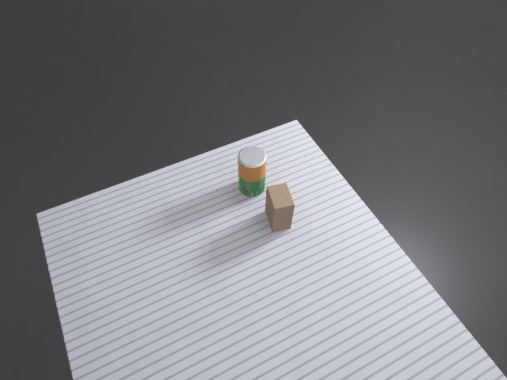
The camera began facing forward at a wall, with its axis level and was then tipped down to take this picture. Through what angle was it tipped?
54°
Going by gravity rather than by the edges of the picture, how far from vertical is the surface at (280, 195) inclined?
90°
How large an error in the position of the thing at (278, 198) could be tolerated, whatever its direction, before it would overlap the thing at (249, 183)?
5 cm
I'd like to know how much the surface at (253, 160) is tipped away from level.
0°
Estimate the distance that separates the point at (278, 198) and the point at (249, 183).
10 cm
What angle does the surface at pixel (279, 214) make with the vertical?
0°
